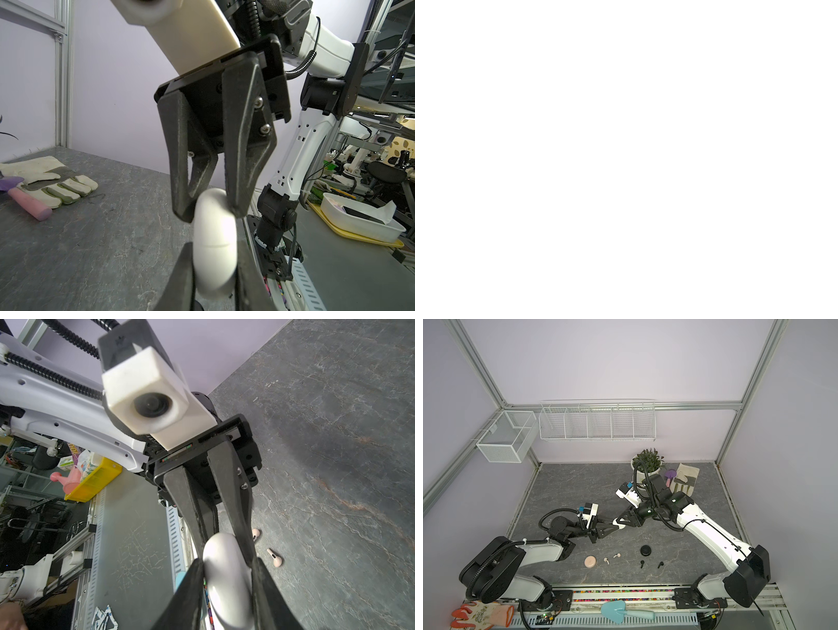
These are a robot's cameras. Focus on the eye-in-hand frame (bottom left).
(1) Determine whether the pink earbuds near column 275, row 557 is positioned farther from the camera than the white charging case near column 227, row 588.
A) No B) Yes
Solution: B
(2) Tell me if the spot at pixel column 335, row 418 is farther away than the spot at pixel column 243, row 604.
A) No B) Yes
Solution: B
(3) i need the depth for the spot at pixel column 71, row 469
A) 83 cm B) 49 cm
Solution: A
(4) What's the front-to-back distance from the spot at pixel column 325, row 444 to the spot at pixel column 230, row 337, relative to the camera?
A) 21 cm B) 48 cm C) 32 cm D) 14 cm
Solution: A
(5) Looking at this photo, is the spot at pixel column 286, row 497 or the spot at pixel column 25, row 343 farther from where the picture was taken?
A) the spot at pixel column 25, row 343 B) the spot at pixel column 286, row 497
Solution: A
